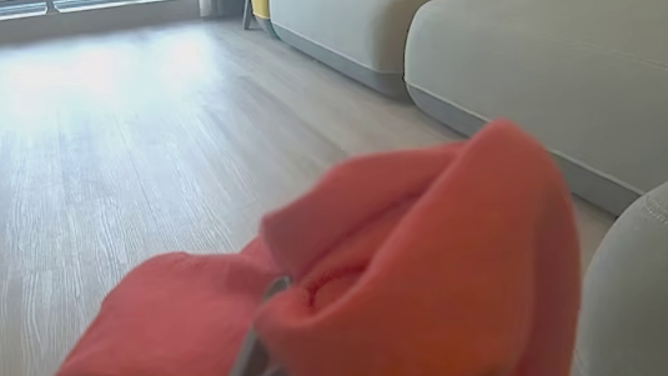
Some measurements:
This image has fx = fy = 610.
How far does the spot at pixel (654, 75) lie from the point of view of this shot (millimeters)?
1059
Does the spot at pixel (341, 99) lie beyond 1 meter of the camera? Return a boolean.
true
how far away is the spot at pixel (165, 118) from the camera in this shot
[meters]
2.050
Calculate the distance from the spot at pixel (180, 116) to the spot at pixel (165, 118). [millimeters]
49
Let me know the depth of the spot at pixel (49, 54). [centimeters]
307.2
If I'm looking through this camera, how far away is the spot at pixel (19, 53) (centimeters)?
317.8
